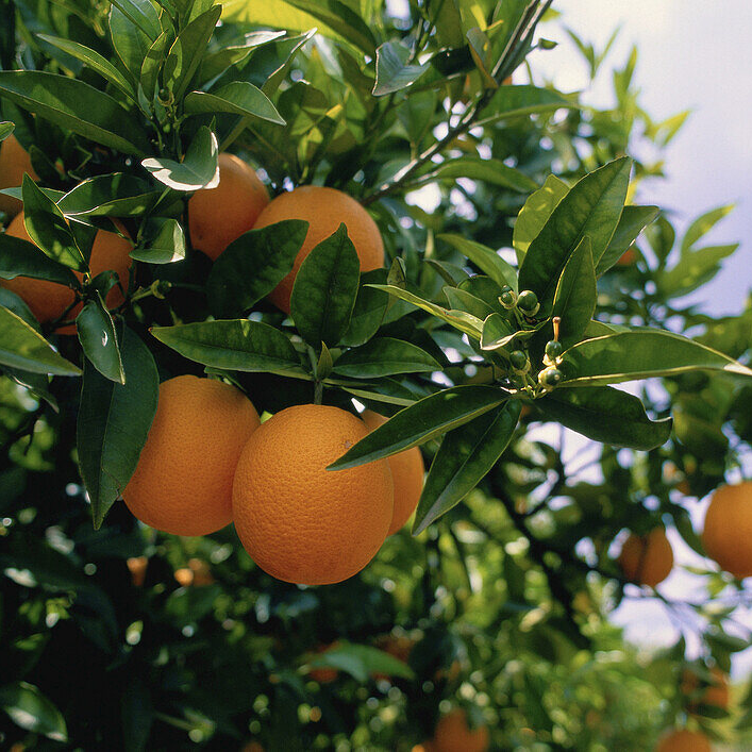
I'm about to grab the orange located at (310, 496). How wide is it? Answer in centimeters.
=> 7.2 cm
